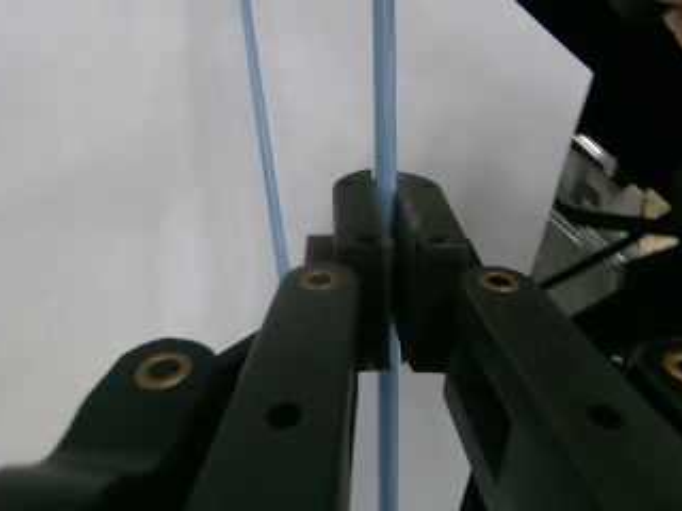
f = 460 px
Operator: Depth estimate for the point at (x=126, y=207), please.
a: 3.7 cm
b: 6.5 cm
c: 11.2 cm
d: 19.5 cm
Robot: d: 19.5 cm
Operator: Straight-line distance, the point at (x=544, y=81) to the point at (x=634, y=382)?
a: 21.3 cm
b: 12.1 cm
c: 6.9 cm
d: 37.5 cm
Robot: d: 37.5 cm
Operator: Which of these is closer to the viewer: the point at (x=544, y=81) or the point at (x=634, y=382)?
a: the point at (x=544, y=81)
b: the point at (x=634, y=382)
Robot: b: the point at (x=634, y=382)
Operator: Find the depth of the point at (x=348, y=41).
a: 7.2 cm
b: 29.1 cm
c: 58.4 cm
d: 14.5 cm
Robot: b: 29.1 cm
